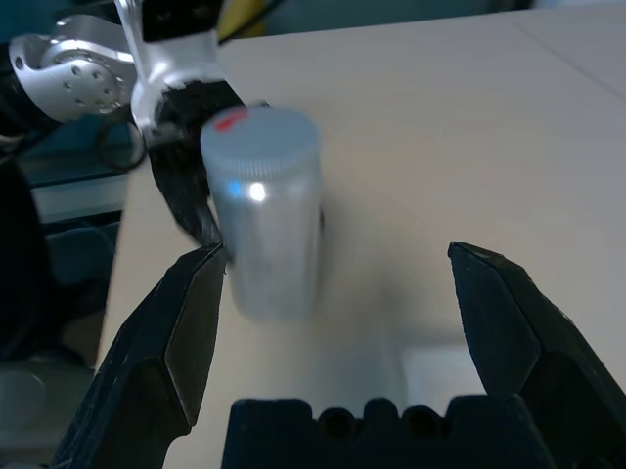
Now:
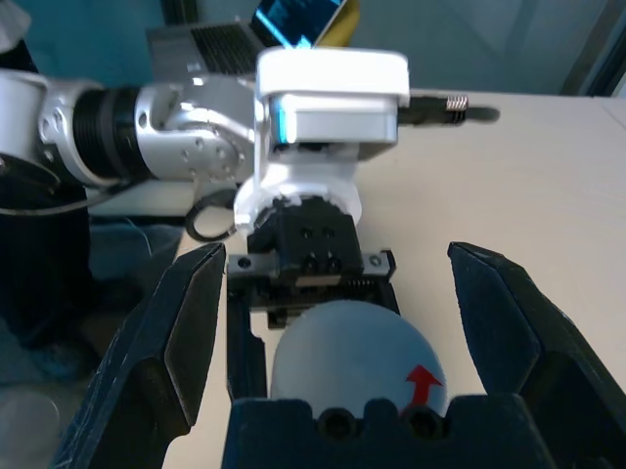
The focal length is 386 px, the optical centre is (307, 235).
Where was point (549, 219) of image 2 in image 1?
[462, 122]
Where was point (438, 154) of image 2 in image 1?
[358, 84]
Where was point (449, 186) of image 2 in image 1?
[370, 109]
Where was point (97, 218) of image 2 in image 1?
[52, 225]
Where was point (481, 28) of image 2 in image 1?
out of view
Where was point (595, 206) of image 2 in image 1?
[503, 105]
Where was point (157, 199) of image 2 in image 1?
[111, 195]
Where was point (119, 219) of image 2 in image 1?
[75, 222]
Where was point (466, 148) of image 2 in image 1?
[384, 74]
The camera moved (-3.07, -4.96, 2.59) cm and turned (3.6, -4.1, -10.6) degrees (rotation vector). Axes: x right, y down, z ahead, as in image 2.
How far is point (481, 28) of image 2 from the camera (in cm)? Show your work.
In image 1: out of view, so can't triangulate
Depth by eye ≈ 100.9 cm
